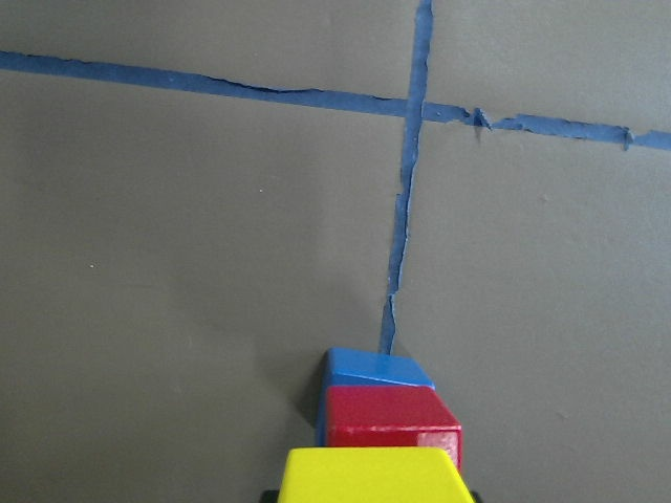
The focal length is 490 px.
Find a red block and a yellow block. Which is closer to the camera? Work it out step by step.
Red block: pixel (367, 416), depth ~ 18.6 cm
Yellow block: pixel (320, 474), depth ~ 13.6 cm
Depths: 13.6 < 18.6
Closer to the camera: yellow block
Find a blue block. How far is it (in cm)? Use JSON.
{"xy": [350, 367], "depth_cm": 24.2}
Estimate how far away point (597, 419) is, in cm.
28.6
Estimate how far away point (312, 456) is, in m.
0.145
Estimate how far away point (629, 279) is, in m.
0.284
